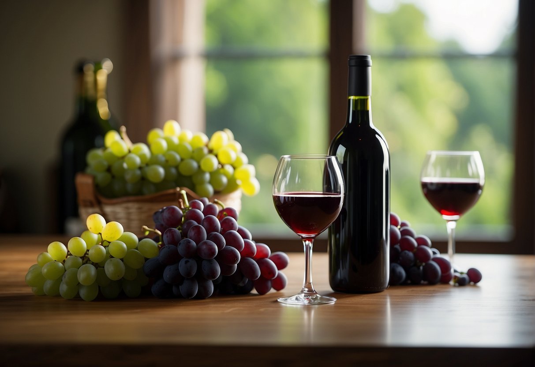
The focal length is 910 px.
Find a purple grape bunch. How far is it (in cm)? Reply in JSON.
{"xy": [210, 254], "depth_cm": 108.9}
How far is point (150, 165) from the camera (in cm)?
147.2
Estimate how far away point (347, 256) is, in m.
1.145
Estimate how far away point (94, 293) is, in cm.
110.5
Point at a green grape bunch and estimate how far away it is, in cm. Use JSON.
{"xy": [171, 163], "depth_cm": 147.7}
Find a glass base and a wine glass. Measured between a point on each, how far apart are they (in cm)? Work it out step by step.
Glass base: pixel (306, 299), depth ≈ 109.3 cm
Wine glass: pixel (308, 208), depth ≈ 108.6 cm
Difference across the image ≈ 10.9 cm
Depth difference = 109.3 - 108.6 = 0.7 cm
Total distance = sqrt(difference across the image^2 + depth difference^2) = sqrt(10.9^2 + 0.7^2) = 10.9 cm
